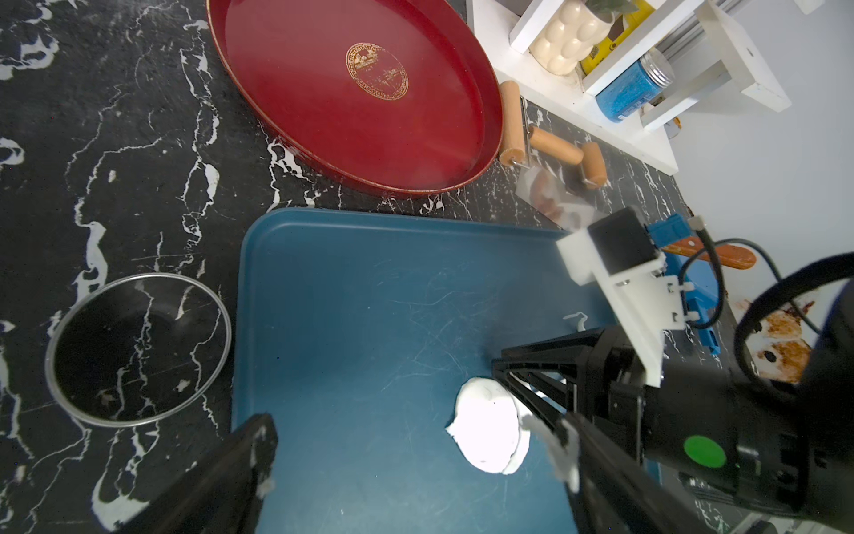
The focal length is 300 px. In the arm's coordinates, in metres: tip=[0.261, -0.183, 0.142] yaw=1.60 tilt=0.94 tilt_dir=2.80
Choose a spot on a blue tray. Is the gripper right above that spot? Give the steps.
Blue tray: pixel (384, 305)
Going straight down, the gripper lands at: (334, 408)
Error right in the image ≈ 0.032 m
Error up in the image ≈ 0.069 m
Image right, in the arm's axes = (cos(yaw), sin(yaw)) = (cos(1.60), sin(1.60)) = (-0.029, 1.000)
Image up, in the arm's axes = (-sin(yaw), cos(yaw)) = (-1.000, -0.029)
Move = error right × image right + error up × image up = 0.032 × (-0.029, 1.000) + 0.069 × (-1.000, -0.029) = (-0.070, 0.030) m
Goal = tip + move = (0.261, -0.183) + (-0.070, 0.030) = (0.191, -0.153) m
Distance to move = √((-0.070)² + 0.030²) = 0.076 m
Lined up (within 0.02 m)? 0.076 ≥ 0.02, so no
